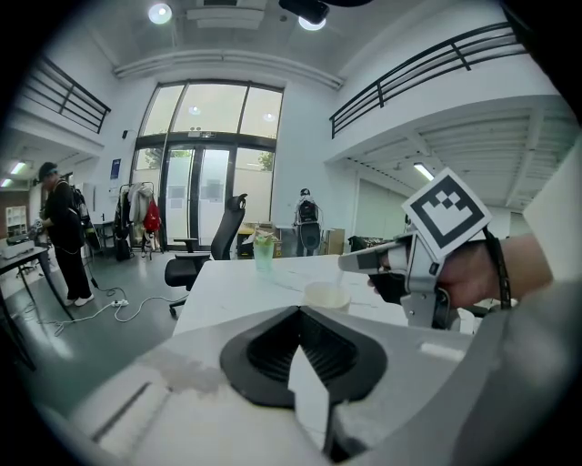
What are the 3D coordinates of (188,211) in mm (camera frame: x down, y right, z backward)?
(-536, -2378, -2647)

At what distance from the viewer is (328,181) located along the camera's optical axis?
325.3 centimetres

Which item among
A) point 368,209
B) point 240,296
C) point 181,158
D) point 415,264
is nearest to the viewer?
point 415,264

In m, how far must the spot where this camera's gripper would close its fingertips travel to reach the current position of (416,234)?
0.137

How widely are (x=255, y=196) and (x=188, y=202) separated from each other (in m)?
1.546

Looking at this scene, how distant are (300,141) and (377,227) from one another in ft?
11.519

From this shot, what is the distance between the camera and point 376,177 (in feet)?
12.071

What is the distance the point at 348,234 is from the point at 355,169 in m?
1.835

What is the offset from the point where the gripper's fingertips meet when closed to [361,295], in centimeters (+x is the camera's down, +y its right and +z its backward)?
(15.1, 22.3, -30.8)

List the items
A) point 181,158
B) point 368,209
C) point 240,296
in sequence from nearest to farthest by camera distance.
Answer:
point 240,296
point 181,158
point 368,209

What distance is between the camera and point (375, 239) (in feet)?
13.192

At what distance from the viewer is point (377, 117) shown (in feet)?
5.444

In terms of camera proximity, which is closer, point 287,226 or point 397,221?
point 287,226

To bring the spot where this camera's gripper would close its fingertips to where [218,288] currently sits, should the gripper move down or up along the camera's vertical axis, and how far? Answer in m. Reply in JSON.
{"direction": "down", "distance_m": 0.117}

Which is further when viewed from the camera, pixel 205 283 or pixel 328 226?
pixel 328 226

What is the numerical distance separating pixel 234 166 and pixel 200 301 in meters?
3.209

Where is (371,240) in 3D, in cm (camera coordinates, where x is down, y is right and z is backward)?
(17.2, 243.0, -395.4)

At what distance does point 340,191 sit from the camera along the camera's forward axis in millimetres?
3405

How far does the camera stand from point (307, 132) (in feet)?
9.366

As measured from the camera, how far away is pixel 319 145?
2.994m

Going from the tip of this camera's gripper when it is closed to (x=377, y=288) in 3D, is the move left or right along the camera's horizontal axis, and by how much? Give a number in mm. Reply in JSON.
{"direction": "right", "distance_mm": 126}

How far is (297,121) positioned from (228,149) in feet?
5.775

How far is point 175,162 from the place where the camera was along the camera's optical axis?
2319 mm

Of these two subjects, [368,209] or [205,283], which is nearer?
[205,283]

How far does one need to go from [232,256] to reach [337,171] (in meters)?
3.276

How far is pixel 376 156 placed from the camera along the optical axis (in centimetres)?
268.6

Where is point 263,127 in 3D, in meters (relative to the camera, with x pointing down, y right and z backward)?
(-2.581, -0.730, -2.763)
